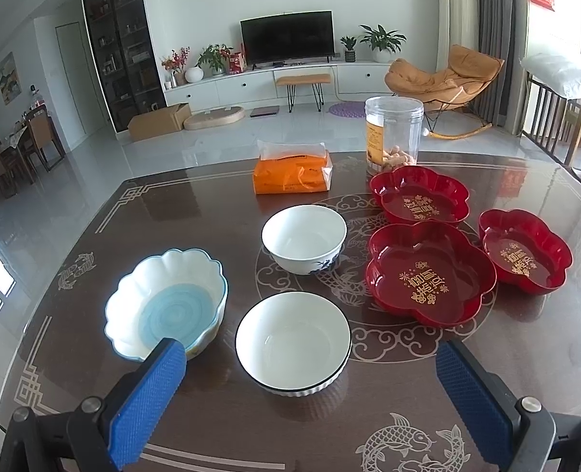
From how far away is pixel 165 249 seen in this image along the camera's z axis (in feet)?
1.625

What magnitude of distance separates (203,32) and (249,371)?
3199 mm

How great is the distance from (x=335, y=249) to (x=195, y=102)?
2.952m

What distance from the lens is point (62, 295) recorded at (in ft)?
1.447

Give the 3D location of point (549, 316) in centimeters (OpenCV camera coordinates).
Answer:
(36.3, 10.6, 28.5)

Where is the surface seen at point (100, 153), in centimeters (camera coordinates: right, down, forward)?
(-222.0, -98.7, 284.0)

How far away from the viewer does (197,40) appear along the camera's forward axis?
2.454 m

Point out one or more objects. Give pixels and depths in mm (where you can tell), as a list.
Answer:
- scalloped bowl [166,300]: 391 mm
- table [544,357]: 245 mm
- ribbed white bowl [293,340]: 304 mm
- orange tissue pack [293,171]: 549 mm
- clear jar [393,130]
- large plate [430,278]: 367 mm

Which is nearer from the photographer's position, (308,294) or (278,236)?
(308,294)

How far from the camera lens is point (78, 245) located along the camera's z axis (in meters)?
0.558

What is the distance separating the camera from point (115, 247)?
1.725ft

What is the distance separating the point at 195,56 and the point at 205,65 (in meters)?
0.175

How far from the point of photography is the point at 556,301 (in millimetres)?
299

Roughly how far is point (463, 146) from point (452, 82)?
473mm

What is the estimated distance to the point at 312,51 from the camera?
248.2cm

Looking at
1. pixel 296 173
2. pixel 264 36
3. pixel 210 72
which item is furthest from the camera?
pixel 210 72

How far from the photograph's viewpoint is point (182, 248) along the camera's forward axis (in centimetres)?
49.1

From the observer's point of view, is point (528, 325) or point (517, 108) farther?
point (517, 108)
